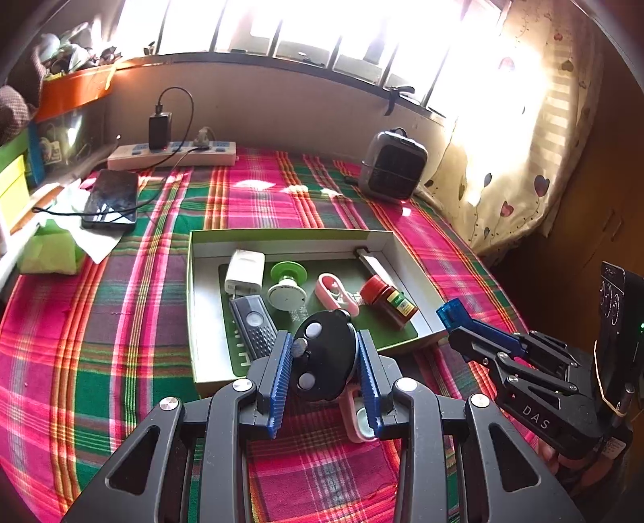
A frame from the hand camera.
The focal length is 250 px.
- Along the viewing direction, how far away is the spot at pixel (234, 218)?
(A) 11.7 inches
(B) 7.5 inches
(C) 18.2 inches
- A
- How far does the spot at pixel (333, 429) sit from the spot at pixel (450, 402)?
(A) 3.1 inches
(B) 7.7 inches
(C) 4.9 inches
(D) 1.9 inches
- C
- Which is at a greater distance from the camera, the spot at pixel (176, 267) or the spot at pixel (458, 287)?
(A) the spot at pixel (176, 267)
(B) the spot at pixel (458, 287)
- B
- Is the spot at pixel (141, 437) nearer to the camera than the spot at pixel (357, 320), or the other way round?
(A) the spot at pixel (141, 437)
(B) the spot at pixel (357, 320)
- A
